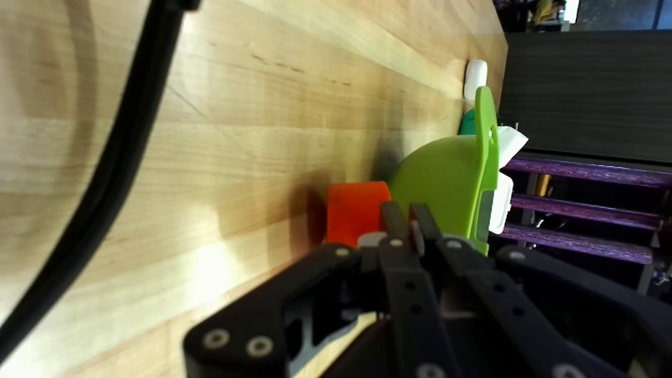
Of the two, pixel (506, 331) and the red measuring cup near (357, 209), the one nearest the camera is pixel (506, 331).
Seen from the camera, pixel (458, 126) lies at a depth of 61.7 centimetres.
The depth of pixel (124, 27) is 12.2 centimetres.
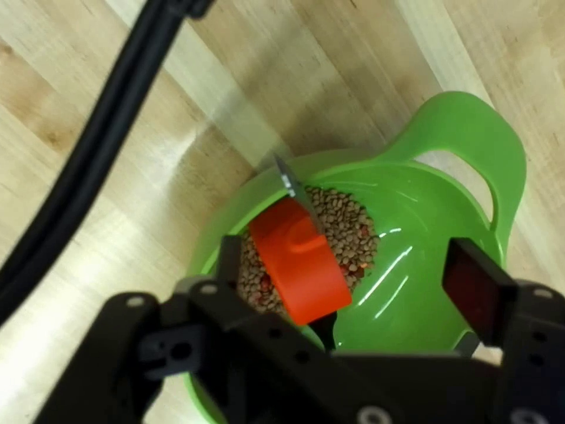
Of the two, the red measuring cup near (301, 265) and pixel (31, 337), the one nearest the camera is the red measuring cup near (301, 265).
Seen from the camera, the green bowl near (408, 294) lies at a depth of 30.9 centimetres.
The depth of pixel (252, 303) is 30.2 centimetres.
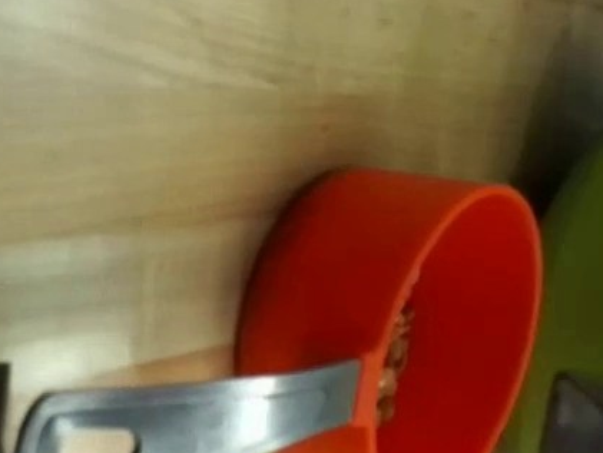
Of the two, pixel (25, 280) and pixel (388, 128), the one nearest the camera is pixel (25, 280).
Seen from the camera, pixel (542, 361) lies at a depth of 29.5 centimetres.
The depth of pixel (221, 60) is 20.1 centimetres.
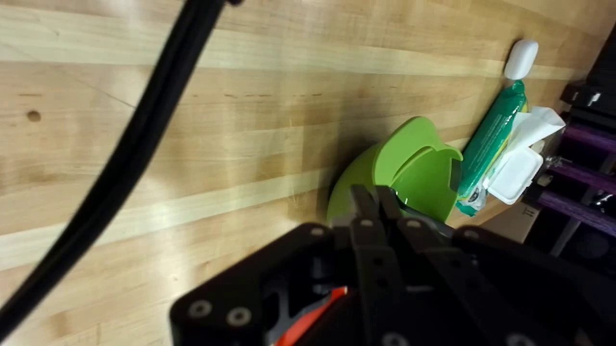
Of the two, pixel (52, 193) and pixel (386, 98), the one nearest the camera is pixel (52, 193).
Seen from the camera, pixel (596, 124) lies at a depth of 97.3 centimetres.
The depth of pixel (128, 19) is 20.4 centimetres.
